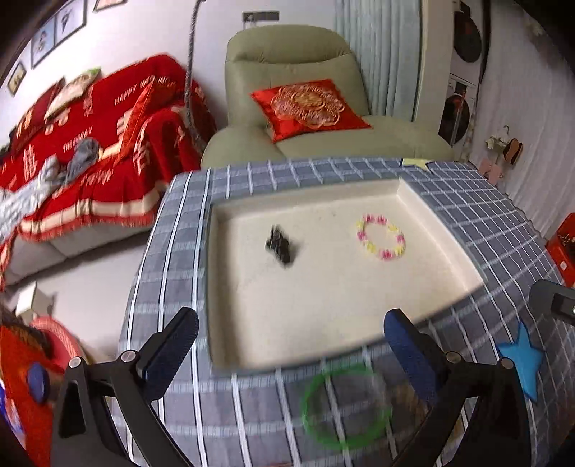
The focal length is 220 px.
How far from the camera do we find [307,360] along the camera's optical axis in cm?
17.6

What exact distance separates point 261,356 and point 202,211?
0.233 meters

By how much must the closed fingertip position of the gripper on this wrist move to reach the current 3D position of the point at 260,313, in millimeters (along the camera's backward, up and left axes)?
(-76, -30, 29)

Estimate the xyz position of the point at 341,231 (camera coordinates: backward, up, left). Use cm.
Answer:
(-27.6, 1.8, -6.5)

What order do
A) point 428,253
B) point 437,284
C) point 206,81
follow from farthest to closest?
point 206,81
point 428,253
point 437,284

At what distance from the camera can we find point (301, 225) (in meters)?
0.286

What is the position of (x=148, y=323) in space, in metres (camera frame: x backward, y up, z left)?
(-0.194, -0.085, 0.154)

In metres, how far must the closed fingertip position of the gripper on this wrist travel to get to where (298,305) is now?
0.084

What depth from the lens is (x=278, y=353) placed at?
180mm

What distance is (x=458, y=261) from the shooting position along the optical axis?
0.223 metres

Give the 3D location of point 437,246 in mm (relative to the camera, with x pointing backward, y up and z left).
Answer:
(-255, -2, -200)

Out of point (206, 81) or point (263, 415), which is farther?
point (206, 81)

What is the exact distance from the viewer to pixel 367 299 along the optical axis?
211 mm

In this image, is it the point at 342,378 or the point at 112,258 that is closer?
the point at 342,378

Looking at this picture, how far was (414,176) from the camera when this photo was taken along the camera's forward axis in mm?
386

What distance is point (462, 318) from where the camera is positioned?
0.609ft

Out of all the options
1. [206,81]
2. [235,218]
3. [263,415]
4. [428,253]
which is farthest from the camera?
[206,81]

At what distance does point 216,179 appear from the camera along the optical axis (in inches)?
15.08

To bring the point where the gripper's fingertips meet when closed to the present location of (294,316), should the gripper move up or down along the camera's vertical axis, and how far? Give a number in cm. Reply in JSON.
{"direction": "down", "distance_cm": 3.2}

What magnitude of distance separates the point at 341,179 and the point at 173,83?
3.845ft

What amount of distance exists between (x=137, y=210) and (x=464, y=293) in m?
1.018

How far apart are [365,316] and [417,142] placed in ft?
2.693

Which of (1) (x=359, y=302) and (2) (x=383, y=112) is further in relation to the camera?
(2) (x=383, y=112)

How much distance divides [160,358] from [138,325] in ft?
0.581

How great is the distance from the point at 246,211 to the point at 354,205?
15.5cm

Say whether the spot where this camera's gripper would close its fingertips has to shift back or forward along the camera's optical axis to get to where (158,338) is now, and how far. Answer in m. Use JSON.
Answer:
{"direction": "back", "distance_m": 0.057}

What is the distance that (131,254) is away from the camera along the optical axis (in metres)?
0.996
